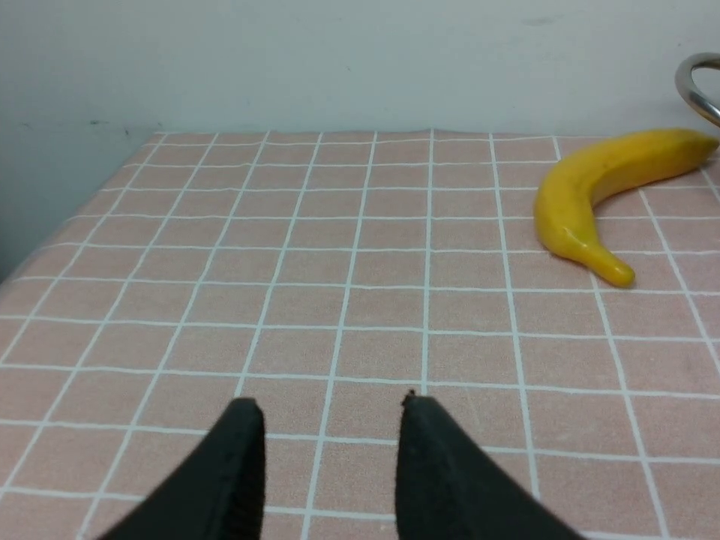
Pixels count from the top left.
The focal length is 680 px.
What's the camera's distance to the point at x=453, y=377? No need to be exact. 35 centimeters
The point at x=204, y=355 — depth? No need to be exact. 36 centimeters
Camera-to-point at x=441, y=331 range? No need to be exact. 38 centimeters
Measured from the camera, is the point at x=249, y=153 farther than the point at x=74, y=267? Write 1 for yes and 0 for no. 1
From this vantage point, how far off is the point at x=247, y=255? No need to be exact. 44 centimeters
